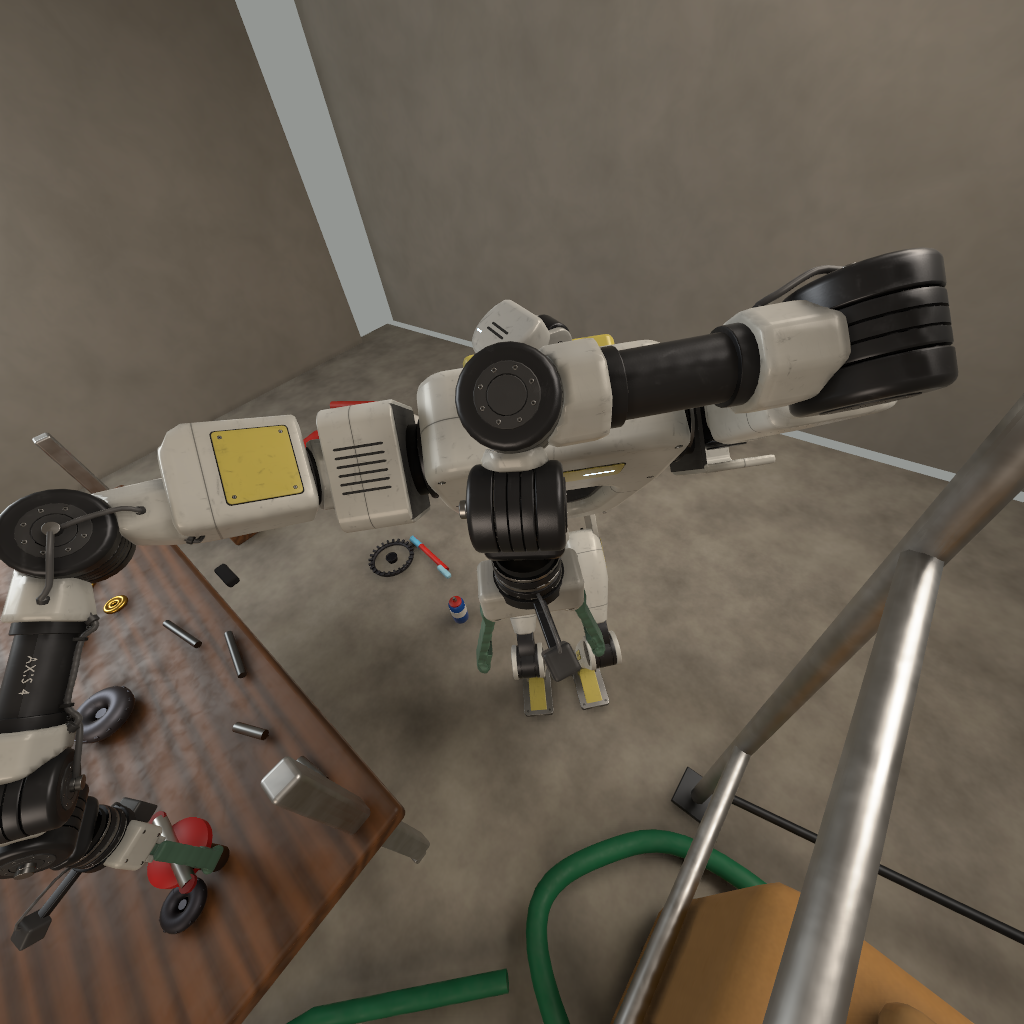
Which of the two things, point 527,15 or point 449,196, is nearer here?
point 527,15

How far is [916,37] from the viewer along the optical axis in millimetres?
1459

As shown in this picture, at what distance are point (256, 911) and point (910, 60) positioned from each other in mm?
2965

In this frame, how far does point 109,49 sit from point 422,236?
73.16 inches

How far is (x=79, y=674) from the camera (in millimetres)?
1027

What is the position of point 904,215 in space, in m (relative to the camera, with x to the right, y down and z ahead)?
(1.580, -1.194, 1.726)

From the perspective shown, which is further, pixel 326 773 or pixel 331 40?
pixel 331 40

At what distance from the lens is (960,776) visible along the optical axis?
51.86 inches

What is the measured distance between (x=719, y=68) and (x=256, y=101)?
2896 mm

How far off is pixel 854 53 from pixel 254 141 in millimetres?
3395

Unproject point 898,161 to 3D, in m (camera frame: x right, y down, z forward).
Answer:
(1.488, -1.349, 1.650)

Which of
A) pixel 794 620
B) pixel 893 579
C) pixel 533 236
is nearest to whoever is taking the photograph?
pixel 893 579

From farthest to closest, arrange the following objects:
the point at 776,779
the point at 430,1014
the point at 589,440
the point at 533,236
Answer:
the point at 533,236 → the point at 776,779 → the point at 430,1014 → the point at 589,440

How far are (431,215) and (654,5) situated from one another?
74.25 inches

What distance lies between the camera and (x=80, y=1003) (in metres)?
0.637

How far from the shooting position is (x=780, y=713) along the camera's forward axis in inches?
30.19

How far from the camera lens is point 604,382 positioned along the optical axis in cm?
30.1

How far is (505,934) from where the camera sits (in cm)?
119.2

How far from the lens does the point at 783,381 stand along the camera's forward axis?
0.309 meters

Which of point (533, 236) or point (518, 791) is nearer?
point (518, 791)

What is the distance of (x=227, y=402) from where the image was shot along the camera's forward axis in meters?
3.416

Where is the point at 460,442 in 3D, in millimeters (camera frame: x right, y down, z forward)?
(-73, -99, 608)

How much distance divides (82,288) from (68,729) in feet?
11.028
